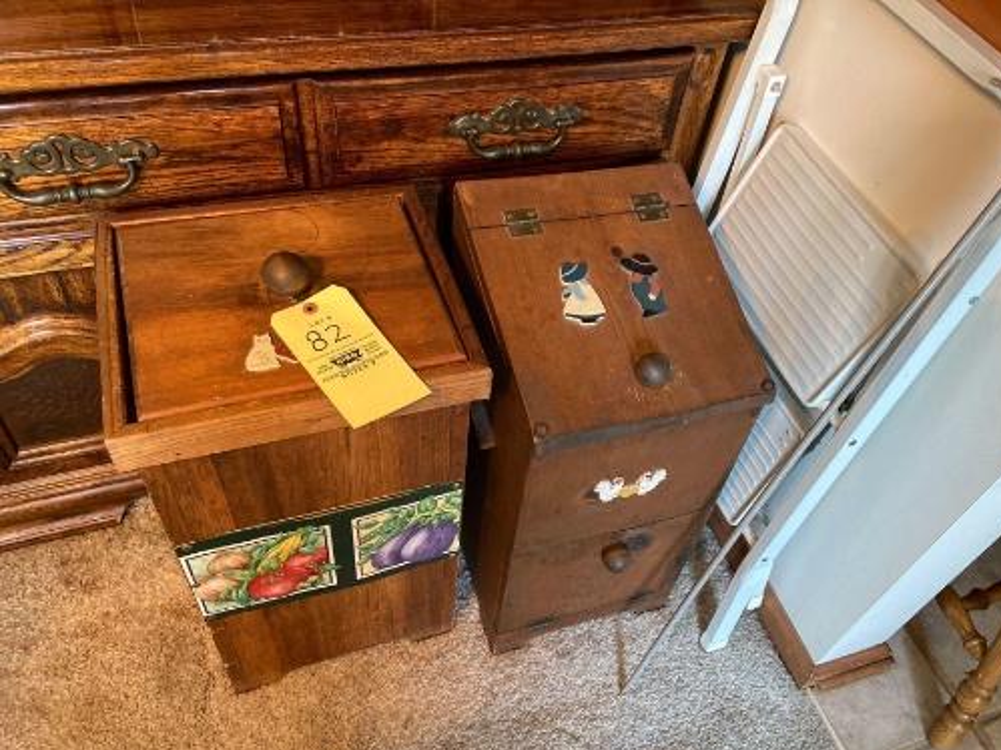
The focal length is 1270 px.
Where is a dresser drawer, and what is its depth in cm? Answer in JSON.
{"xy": [500, 107], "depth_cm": 135.5}
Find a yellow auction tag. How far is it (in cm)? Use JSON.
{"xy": [348, 355], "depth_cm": 117.1}
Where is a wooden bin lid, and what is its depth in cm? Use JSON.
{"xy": [229, 305], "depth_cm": 119.2}
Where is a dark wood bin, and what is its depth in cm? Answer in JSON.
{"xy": [598, 390], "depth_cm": 125.7}
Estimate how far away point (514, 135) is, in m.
1.39
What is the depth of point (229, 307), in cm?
119.0
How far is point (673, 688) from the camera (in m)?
1.60
